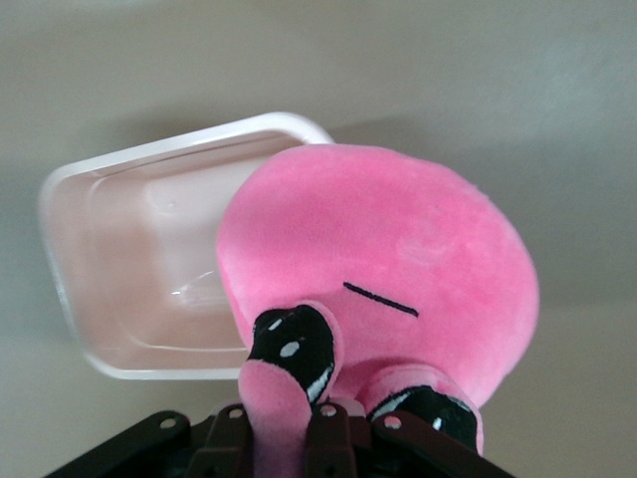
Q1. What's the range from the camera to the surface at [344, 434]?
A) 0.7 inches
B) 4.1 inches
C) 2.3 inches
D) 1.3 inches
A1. B) 4.1 inches

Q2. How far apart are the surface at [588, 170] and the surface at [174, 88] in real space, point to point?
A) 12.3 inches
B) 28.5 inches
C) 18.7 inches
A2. C) 18.7 inches

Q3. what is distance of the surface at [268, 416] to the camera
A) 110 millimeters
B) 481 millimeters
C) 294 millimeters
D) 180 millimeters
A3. A) 110 millimeters

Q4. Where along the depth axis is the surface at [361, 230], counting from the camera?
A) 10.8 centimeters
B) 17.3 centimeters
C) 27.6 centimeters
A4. B) 17.3 centimeters

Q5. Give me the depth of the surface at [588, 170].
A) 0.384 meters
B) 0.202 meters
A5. A) 0.384 meters

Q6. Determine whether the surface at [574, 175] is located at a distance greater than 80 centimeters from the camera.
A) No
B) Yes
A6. A) No

